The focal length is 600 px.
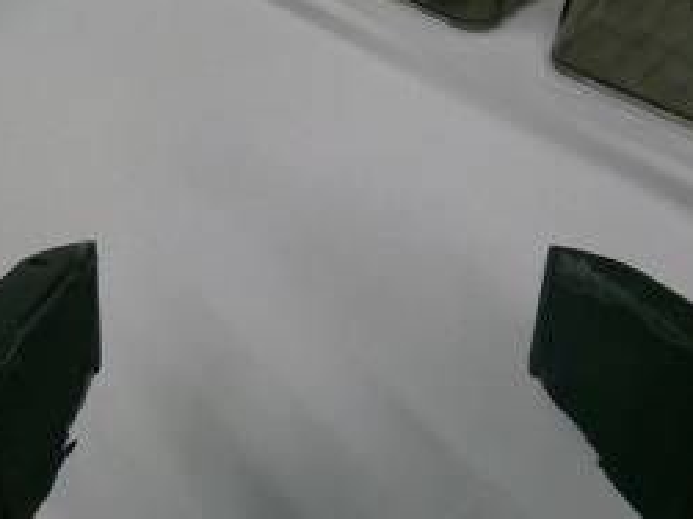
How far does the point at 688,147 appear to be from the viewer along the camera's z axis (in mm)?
180

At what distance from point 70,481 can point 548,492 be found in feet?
0.32

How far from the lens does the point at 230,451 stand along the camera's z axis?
0.13 meters

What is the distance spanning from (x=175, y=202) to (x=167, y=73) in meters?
0.06

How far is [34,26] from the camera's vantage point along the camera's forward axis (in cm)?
22.6

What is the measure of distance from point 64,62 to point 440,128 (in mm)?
140

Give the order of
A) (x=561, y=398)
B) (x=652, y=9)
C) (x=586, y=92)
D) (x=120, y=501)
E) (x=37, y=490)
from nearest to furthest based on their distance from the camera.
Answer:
(x=37, y=490)
(x=561, y=398)
(x=120, y=501)
(x=652, y=9)
(x=586, y=92)

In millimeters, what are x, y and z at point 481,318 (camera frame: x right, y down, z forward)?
(31, 14, 147)

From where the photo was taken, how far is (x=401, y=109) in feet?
0.63

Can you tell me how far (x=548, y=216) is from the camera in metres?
0.17

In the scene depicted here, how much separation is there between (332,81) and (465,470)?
0.13 m

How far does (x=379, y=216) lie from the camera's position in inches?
6.51

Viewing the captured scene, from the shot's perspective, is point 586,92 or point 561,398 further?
point 586,92

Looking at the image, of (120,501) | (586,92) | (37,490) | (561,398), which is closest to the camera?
(37,490)

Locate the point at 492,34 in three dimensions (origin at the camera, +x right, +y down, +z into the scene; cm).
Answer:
(5.0, -7.8, 21.4)

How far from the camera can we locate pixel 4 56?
0.700 feet

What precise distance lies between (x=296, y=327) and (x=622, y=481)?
0.08m

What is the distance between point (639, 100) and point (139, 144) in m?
0.15

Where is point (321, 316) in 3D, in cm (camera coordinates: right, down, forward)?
(-0.6, 1.4, 14.6)

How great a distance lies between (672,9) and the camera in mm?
169

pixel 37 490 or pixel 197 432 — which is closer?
pixel 37 490

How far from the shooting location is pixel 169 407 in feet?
0.43

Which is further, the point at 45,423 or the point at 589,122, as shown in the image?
the point at 589,122
